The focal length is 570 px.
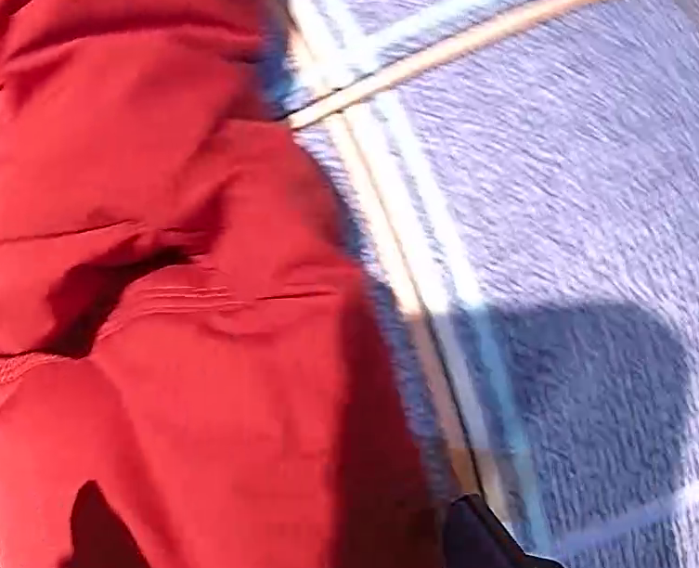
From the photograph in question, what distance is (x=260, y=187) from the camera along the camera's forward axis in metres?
0.151

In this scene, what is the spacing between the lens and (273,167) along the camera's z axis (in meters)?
0.154

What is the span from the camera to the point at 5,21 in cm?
14.4

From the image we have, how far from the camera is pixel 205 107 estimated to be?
0.501 ft

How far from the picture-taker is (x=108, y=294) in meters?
0.158

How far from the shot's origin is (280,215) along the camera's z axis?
150 mm

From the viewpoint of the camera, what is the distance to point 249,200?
0.150m
